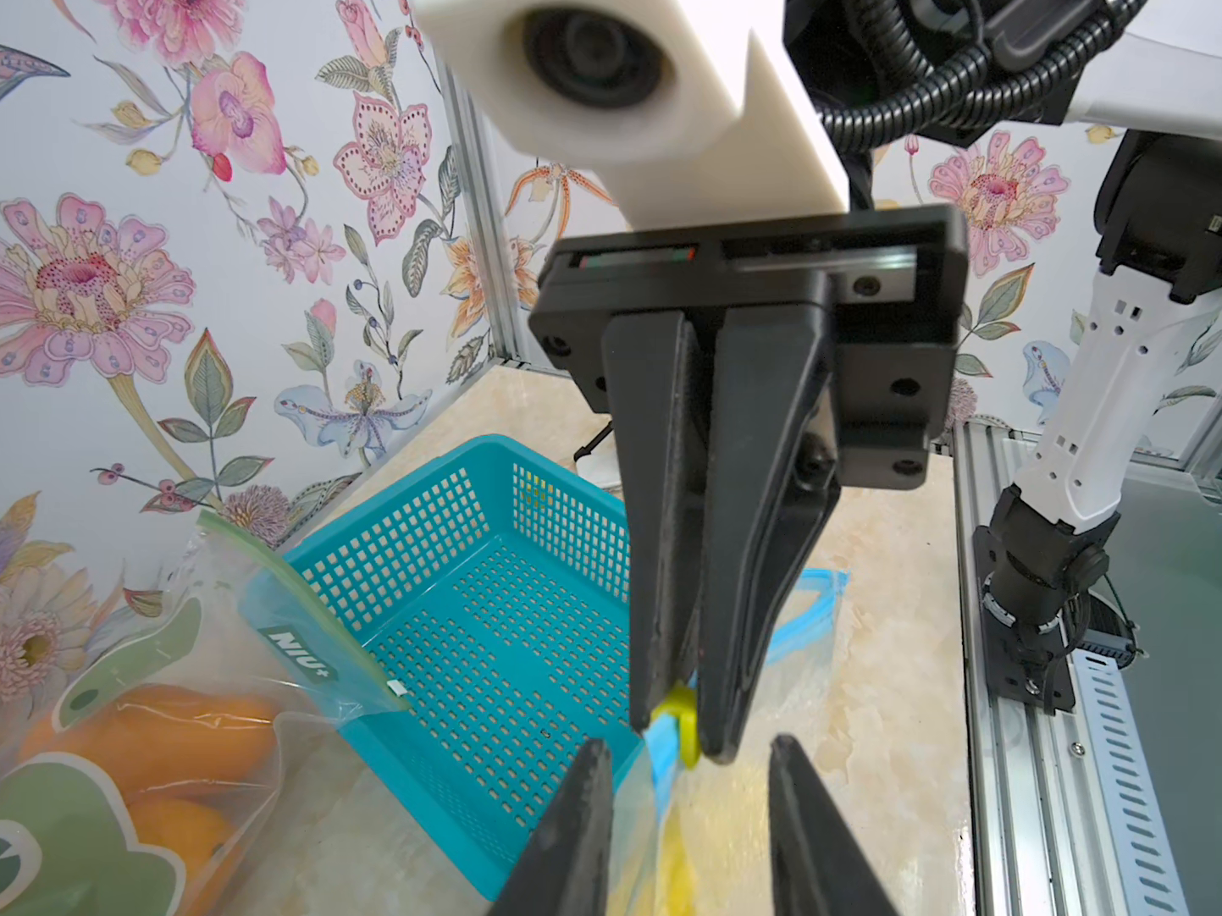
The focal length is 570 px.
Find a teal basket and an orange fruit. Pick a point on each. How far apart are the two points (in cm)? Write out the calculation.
Teal basket: at (472, 572), depth ≈ 59.4 cm
Orange fruit: at (184, 826), depth ≈ 33.6 cm
Difference in the image plane ≈ 11.3 cm
Depth difference = 59.4 - 33.6 = 25.8 cm
Distance = √(difference in the image plane² + depth difference²) = √(11.3² + 25.8²) = 28.2 cm
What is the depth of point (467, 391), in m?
0.868
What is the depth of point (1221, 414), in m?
0.699
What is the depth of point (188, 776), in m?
0.346
